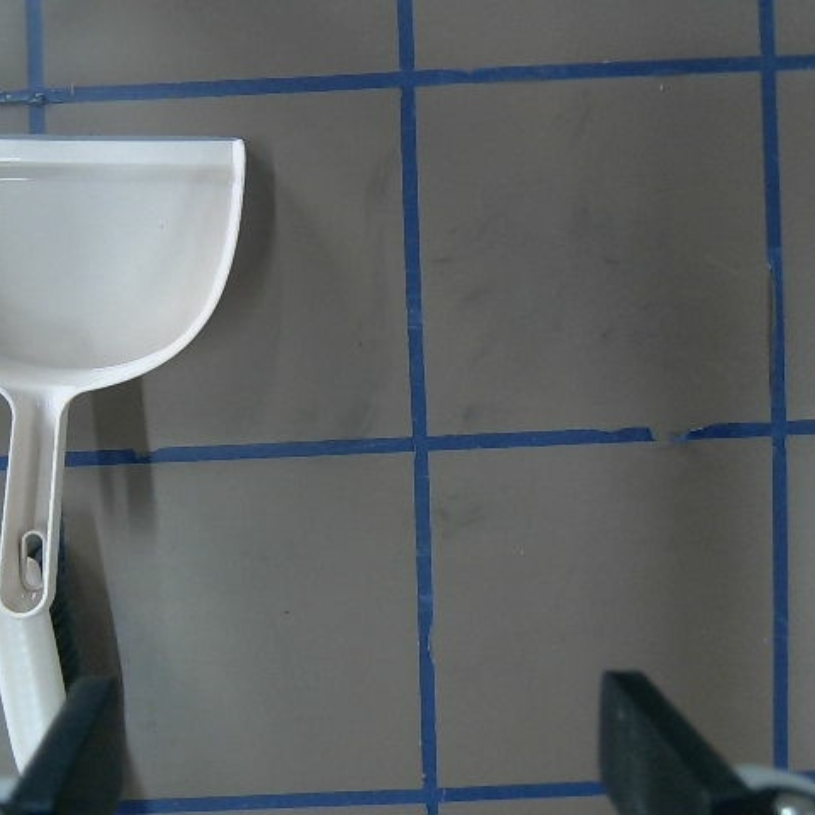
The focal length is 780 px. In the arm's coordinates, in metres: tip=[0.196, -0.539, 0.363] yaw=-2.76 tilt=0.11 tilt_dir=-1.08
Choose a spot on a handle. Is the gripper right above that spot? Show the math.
Handle: at (39, 416)
Spot straight below the gripper: (325, 505)
Gap right in the picture: about -0.166 m
Gap up in the picture: about 0.062 m
Picture right, in the arm's axes = (cos(yaw), sin(yaw)) = (cos(-2.76), sin(-2.76)) = (-0.928, -0.372)
Picture up, in the arm's axes = (-sin(yaw), cos(yaw)) = (0.372, -0.928)
Move = gap right * picture right + gap up * picture up = -0.166 * (-0.928, -0.372) + 0.062 * (0.372, -0.928) = (0.177, 0.004) m
New position = tip + move = (0.196, -0.539) + (0.177, 0.004) = (0.373, -0.535) m
Distance to move = sqrt(0.177^2 + 0.004^2) = 0.177 m
Lined up (within 0.02 m)? 0.177 >= 0.02, so no
